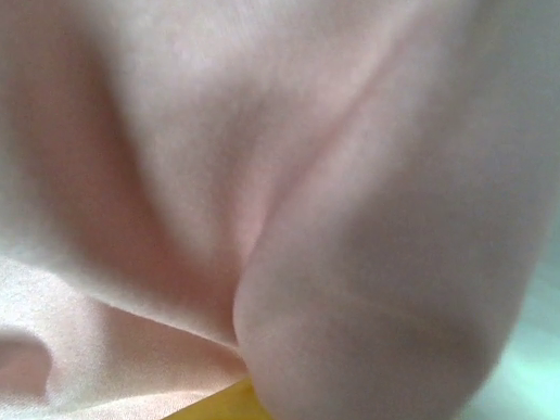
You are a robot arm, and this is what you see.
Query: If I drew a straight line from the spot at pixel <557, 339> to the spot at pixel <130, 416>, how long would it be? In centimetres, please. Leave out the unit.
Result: 11.5
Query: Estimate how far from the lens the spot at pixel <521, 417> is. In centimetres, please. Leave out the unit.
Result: 10.5
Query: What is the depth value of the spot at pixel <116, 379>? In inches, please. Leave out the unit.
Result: 4.1
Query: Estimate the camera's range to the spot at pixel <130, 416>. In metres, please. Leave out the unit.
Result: 0.120
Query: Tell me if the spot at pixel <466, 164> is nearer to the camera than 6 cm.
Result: No.
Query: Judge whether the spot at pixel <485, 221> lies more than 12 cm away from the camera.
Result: No.
